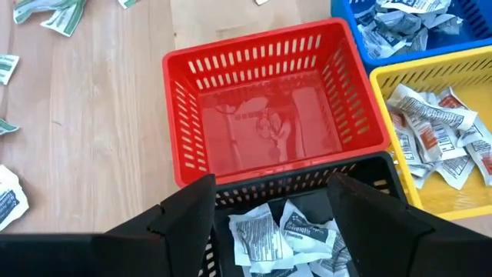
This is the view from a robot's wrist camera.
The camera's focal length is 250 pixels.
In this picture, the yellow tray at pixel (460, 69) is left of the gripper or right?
That's right.

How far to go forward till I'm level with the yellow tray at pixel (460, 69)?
Looks like 4.4 inches.

